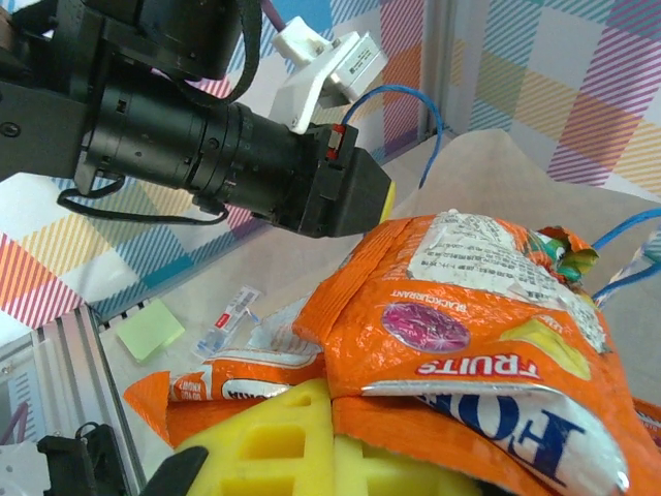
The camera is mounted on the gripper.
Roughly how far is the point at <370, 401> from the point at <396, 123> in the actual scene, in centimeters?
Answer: I'd say 79.0 centimeters.
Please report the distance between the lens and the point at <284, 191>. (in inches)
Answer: It's about 9.4 inches away.
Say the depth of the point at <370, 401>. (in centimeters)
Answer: About 7.2 centimeters from the camera.
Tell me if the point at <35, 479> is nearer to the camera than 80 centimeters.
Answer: yep
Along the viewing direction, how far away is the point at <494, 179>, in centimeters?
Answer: Estimated at 38.8 centimeters.
